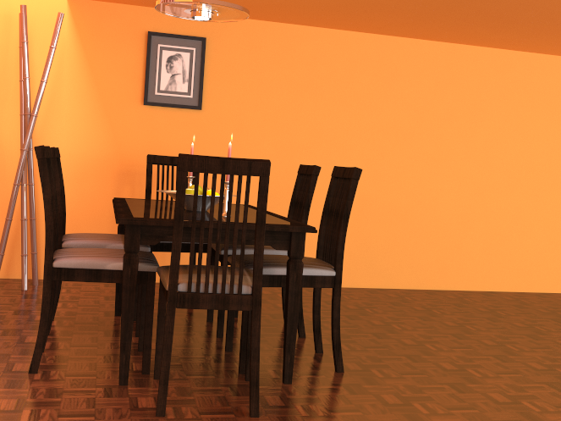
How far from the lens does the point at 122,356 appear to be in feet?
8.49

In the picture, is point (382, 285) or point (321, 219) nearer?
point (321, 219)

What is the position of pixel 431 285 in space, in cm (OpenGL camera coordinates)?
(106, -52, -522)

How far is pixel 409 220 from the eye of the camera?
5.15 m

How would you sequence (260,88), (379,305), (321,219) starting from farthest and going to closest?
(260,88)
(379,305)
(321,219)

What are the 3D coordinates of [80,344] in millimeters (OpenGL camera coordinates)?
(-818, -548, -3119)

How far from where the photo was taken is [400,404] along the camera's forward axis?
2.57 metres

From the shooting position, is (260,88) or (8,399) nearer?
(8,399)

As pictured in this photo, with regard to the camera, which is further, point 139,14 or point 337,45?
point 337,45

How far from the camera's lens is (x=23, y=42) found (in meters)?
4.18

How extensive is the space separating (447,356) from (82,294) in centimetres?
206

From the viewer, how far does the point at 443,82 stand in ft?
16.8

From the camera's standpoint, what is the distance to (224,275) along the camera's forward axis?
235 centimetres

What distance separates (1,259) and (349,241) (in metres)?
2.18

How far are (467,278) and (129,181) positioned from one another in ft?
7.95

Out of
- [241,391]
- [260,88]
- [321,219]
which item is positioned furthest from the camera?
[260,88]

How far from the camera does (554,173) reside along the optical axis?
17.6 feet

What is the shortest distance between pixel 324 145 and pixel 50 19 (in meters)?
1.88

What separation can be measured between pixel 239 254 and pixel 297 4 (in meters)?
1.66

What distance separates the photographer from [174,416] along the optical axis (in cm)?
232

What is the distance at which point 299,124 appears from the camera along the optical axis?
16.1 ft

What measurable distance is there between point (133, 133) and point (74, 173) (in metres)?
0.43

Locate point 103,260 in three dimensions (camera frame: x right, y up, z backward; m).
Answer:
(-0.63, -0.18, -2.70)
